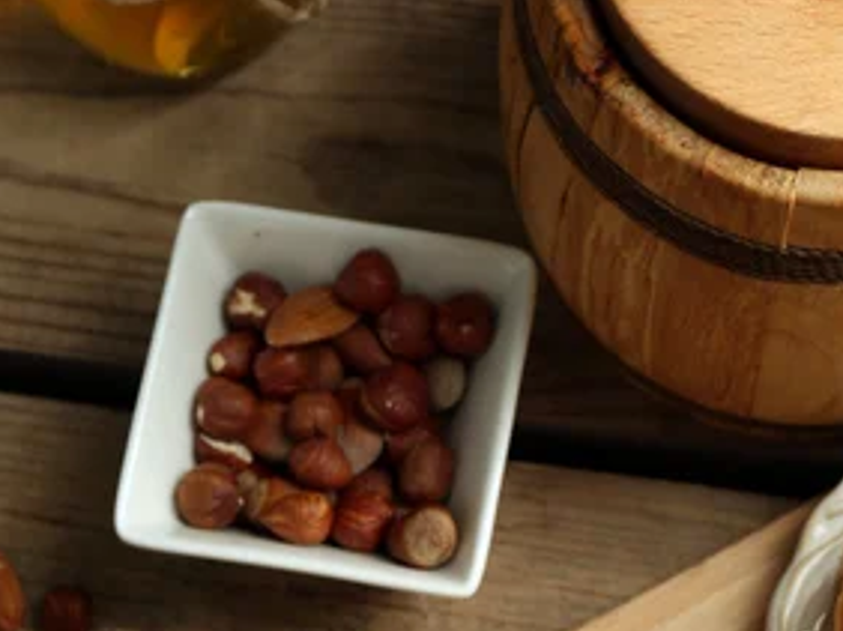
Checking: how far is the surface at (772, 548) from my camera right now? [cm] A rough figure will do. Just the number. 68
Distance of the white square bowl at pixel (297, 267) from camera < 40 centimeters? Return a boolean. False
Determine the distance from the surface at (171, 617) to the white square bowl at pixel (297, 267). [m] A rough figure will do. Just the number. 0.08
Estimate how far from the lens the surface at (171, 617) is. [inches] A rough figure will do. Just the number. 28
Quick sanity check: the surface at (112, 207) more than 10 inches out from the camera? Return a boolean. True
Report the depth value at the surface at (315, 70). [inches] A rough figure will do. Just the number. 28
